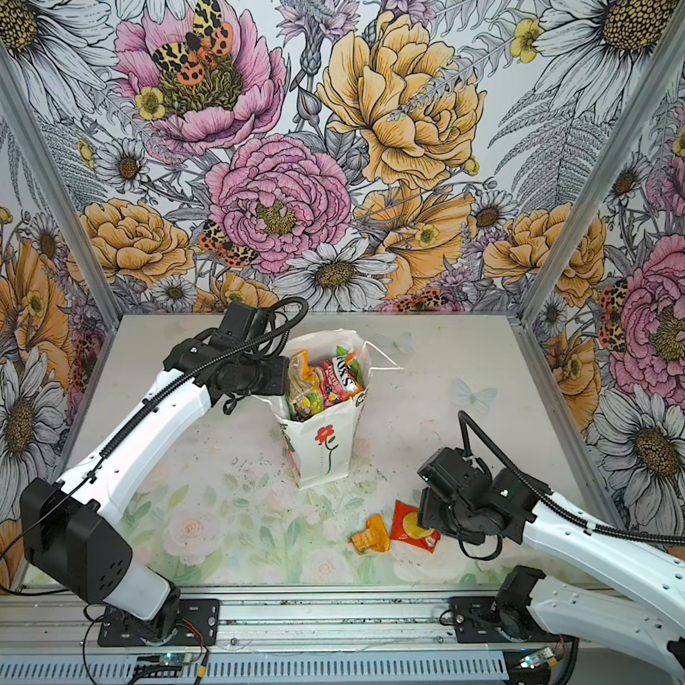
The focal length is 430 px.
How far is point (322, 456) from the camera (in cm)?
81.3
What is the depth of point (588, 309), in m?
1.029
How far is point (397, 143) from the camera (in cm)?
91.0
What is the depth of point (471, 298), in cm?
124.6
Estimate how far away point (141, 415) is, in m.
0.488
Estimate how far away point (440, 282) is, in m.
1.196
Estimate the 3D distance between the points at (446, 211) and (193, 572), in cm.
94.5
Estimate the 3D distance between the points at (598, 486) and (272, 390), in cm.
79.9
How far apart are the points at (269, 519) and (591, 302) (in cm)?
88.4
